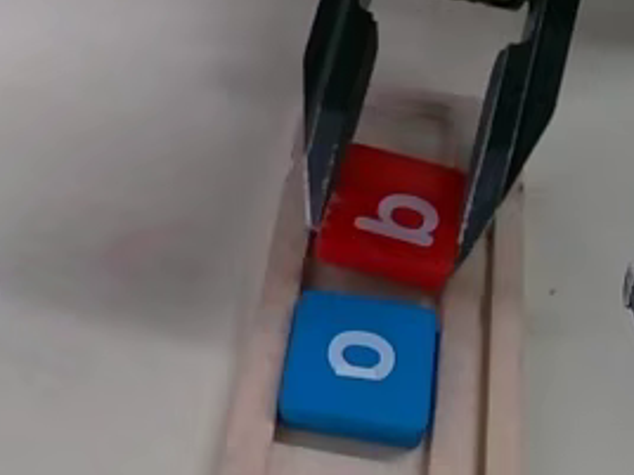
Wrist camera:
[request] Does a 0.02 metres opening suffice to grasp the blue tile at column 360, row 360 across its width? Reply YES or NO.
[reply] NO
[request] What distance is the blue tile at column 360, row 360 from the camera at? Answer in metres. Number only.
[reply] 0.199
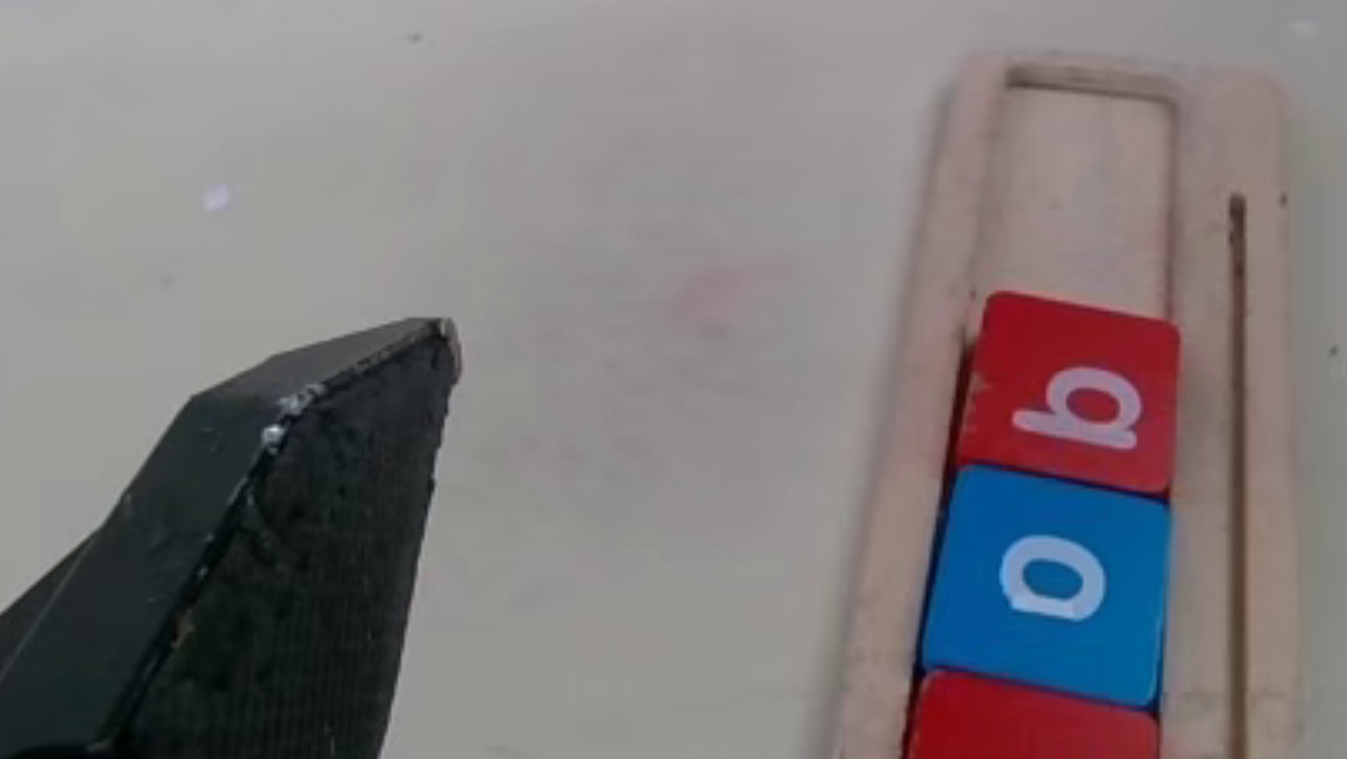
[request] What distance is the wooden tray from the camera at? Answer in metres. Number only.
[reply] 0.229
